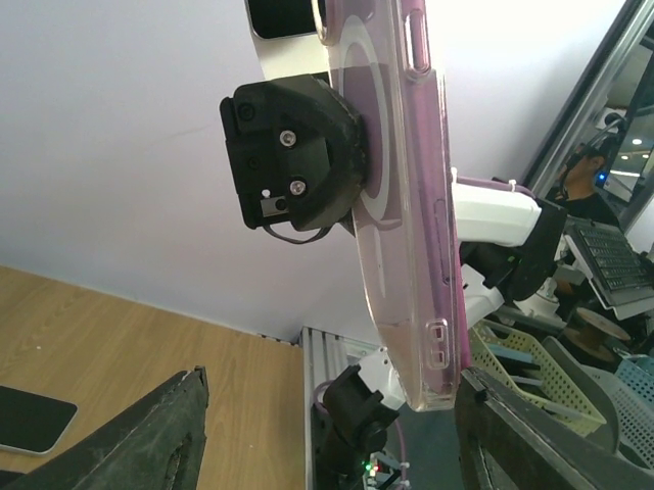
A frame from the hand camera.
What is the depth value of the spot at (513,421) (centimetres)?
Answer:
It's about 6.8 centimeters away.
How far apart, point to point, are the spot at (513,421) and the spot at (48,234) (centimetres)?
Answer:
~83.4 centimeters
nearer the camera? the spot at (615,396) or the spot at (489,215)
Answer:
It's the spot at (489,215).
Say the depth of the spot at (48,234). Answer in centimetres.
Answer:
Looks like 71.1 centimeters.
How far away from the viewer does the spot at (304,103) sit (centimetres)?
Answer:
I'd estimate 14.5 centimeters.
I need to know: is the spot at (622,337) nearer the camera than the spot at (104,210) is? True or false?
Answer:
false
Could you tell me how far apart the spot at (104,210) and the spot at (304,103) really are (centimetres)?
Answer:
Close to 67.5 centimeters.
